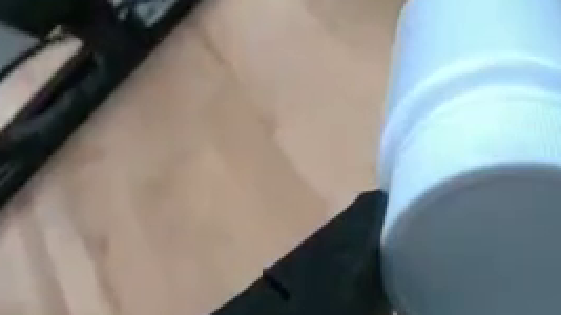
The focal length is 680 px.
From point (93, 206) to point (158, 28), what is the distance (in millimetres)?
186

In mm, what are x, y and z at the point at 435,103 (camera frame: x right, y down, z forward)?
(21, -7, 90)

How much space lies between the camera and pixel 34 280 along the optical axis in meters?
0.697

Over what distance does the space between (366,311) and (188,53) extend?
0.636 meters

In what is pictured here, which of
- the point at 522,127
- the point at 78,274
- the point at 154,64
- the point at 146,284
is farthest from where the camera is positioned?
the point at 154,64

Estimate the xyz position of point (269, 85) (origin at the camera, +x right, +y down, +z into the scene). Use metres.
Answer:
(-0.007, -0.064, 0.606)

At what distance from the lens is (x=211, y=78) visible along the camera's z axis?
659mm

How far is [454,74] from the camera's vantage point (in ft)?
0.292

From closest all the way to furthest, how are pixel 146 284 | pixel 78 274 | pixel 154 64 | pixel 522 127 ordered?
pixel 522 127 < pixel 146 284 < pixel 78 274 < pixel 154 64

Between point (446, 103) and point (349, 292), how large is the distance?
0.101ft

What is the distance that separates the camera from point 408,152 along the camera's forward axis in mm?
88

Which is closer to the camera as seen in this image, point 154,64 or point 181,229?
point 181,229

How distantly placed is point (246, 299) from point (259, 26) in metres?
0.591

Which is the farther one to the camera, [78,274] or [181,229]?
[78,274]

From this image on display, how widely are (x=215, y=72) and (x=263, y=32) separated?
0.197 feet

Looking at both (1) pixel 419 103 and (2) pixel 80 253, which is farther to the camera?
(2) pixel 80 253

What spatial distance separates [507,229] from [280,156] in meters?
0.488

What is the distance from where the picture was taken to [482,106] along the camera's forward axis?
0.084 m

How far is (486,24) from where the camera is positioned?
9.7cm

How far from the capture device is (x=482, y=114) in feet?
0.270

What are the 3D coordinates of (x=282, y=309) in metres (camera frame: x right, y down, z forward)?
(0.001, 0.015, 0.069)

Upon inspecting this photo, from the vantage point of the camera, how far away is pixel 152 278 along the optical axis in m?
0.601

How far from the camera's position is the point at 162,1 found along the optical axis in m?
0.720
